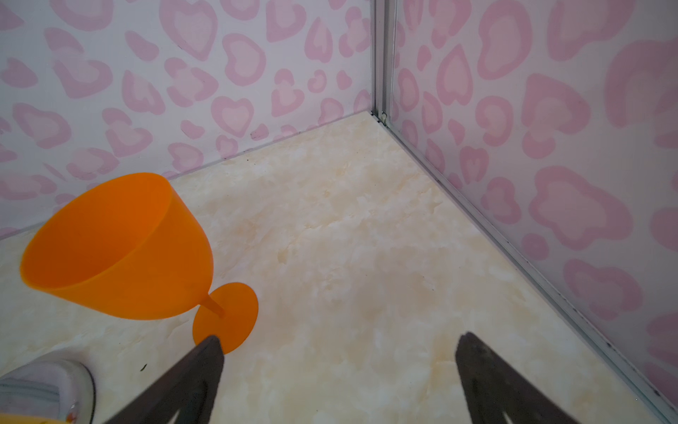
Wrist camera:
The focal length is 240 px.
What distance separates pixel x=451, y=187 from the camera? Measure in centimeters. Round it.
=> Approximately 41cm
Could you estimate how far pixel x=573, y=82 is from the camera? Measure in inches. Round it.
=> Approximately 9in
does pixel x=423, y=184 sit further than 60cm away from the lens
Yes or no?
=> No
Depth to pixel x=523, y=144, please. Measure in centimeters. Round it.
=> Approximately 28cm
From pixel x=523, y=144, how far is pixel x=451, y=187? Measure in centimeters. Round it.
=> Approximately 14cm
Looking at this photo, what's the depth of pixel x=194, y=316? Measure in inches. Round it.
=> Approximately 11in
